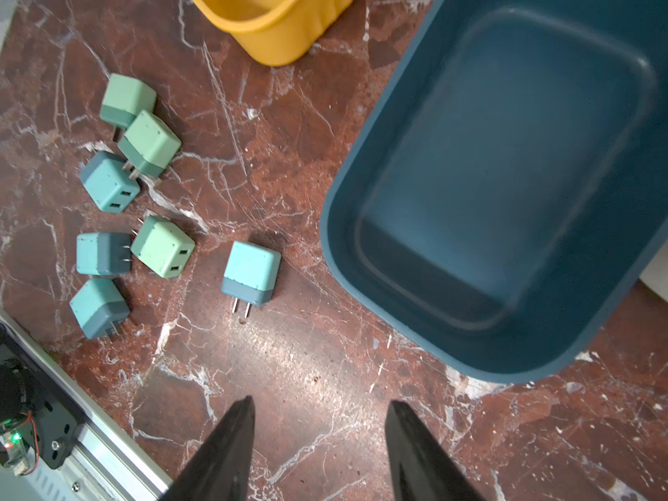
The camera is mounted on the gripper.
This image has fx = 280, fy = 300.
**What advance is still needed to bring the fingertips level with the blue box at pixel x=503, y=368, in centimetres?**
5.7 cm

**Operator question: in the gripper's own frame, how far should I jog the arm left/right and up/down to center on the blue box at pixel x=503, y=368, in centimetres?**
Right: 10.7 cm, down: 4.2 cm

